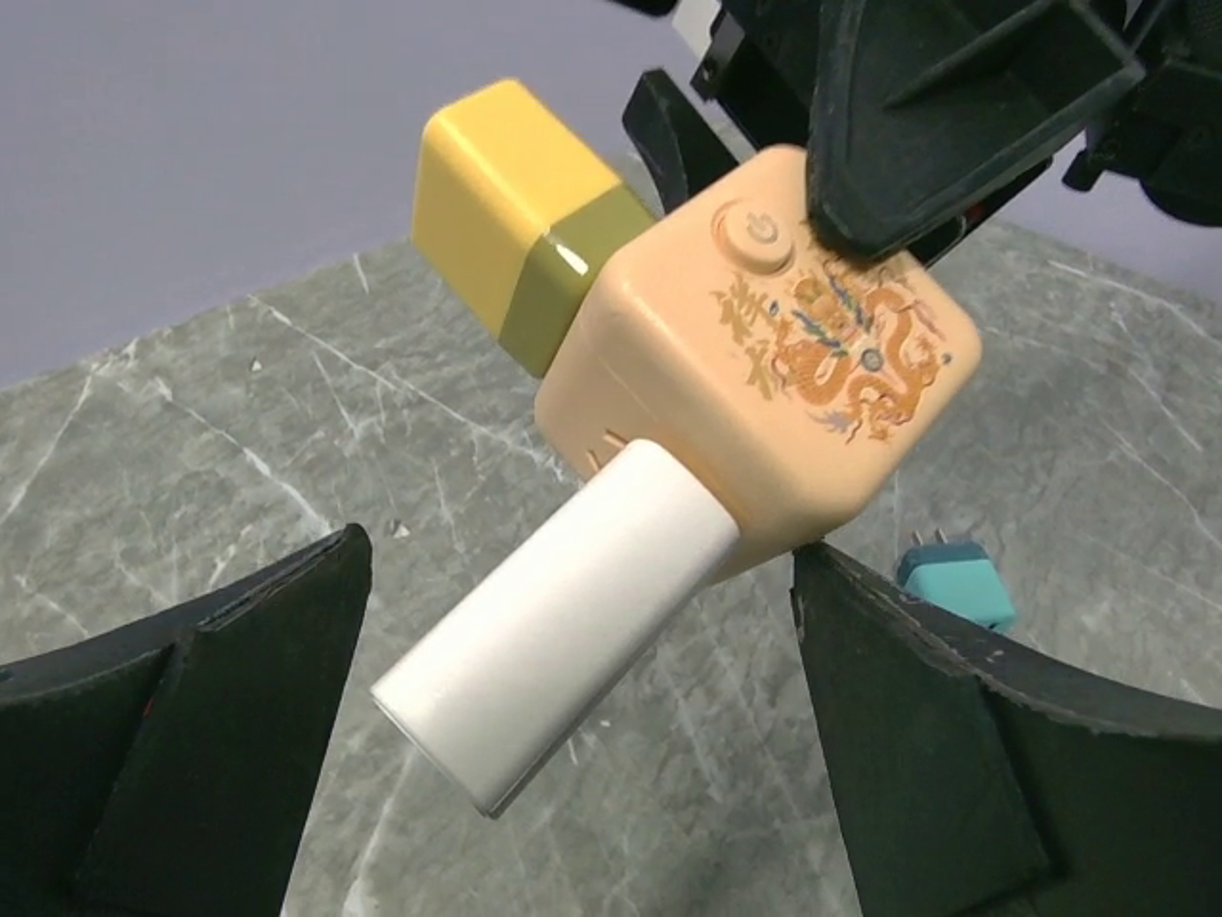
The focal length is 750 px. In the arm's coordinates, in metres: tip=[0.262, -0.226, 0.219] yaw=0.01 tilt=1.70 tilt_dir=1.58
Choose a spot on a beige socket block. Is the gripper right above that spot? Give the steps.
Beige socket block: pixel (787, 367)
Spot straight below the gripper: (592, 892)
Error right in the picture ≈ 0.034 m
Error up in the picture ≈ 0.000 m
Picture right, in the arm's axes = (cos(yaw), sin(yaw)) = (cos(0.01), sin(0.01)) = (1.000, 0.010)
Picture up, in the arm's axes = (-sin(yaw), cos(yaw)) = (-0.010, 1.000)
Move = error right · picture right + error up · picture up = 0.034 · (1.000, 0.010) + 0.000 · (-0.010, 1.000) = (0.034, 0.000) m
Goal = tip + move = (0.262, -0.226) + (0.034, 0.000) = (0.296, -0.226) m
Length of the move = √(0.034² + 0.000²) = 0.034 m
Lined up (within 0.02 m)? 0.034 ≥ 0.02, so no
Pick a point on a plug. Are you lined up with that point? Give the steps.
Plug: pixel (951, 574)
Spot straight below the gripper: (592, 892)
Error right in the picture ≈ 0.173 m
Error up in the picture ≈ 0.135 m
Picture right, in the arm's axes = (cos(yaw), sin(yaw)) = (cos(0.01), sin(0.01)) = (1.000, 0.010)
Picture up, in the arm's axes = (-sin(yaw), cos(yaw)) = (-0.010, 1.000)
Move = error right · picture right + error up · picture up = 0.173 · (1.000, 0.010) + 0.135 · (-0.010, 1.000) = (0.172, 0.137) m
Goal = tip + move = (0.262, -0.226) + (0.172, 0.137) = (0.434, -0.089) m
Length of the move = √(0.172² + 0.137²) = 0.220 m
Lined up (within 0.02 m)? 0.220 ≥ 0.02, so no
